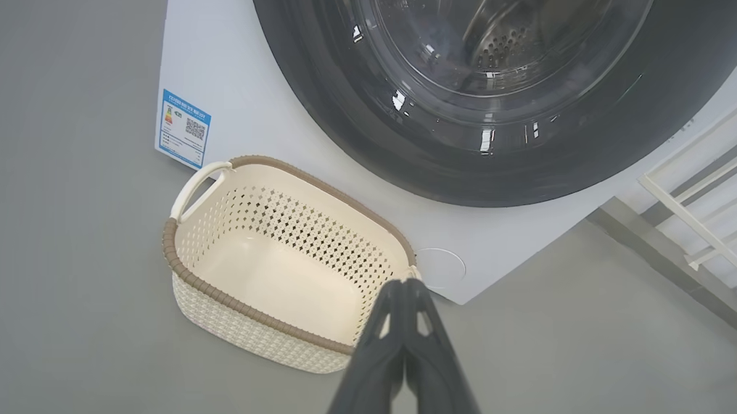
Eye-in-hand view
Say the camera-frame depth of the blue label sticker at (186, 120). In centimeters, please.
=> Maybe 46.1 centimeters.
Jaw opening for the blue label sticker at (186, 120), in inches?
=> Approximately 2.6 inches.
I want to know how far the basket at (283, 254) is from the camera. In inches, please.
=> 21.3 inches.
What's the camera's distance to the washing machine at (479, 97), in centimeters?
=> I'd say 41.7 centimeters.
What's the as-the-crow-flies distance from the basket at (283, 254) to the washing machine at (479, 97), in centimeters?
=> Just about 36.0 centimeters.
